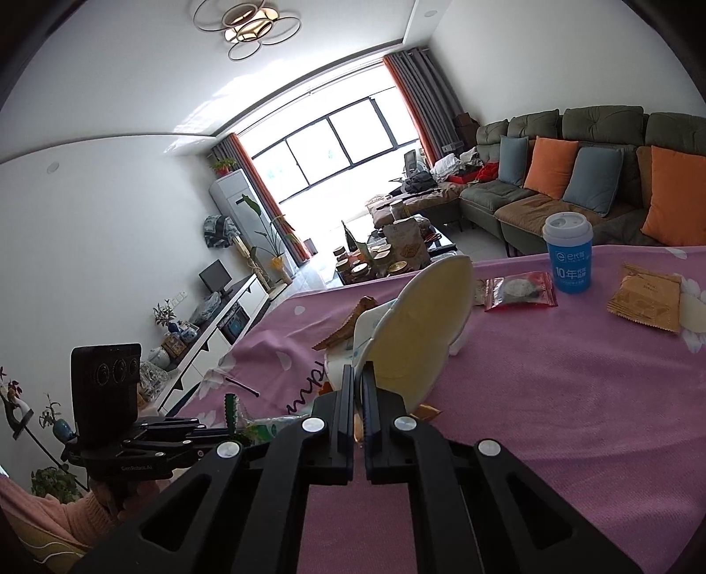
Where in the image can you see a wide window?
(326, 149)

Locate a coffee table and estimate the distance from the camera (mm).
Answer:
(442, 241), 1310 mm

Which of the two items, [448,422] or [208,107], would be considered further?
[208,107]

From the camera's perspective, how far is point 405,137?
150.70 inches

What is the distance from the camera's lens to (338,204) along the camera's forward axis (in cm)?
451.2

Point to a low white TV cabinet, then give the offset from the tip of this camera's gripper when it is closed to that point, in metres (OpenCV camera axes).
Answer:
[220,326], offset (-1.193, 0.151, 2.051)

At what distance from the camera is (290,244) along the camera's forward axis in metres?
3.76

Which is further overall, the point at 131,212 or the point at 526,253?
the point at 131,212

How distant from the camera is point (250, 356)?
41.7 cm

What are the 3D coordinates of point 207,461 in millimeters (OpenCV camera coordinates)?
(-46, 48, 65)

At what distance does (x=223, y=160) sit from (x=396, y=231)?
3248 mm

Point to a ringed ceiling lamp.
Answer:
(247, 26)

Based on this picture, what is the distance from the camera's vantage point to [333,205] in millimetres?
4531

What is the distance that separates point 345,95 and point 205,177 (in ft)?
7.97

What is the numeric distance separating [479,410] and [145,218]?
2997 mm

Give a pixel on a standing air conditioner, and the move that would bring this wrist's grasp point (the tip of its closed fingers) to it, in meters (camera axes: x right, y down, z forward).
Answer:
(233, 194), offset (-1.607, -1.499, 2.973)

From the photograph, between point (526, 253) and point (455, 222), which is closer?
point (526, 253)

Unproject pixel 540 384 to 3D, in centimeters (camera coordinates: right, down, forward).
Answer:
(14.4, 6.1, 16.9)

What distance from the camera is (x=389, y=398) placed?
0.10 metres

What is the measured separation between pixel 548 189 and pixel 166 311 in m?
3.00

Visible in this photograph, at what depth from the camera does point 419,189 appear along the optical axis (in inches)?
104.14

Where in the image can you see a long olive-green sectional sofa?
(630, 184)

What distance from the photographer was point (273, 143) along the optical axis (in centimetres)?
377.6
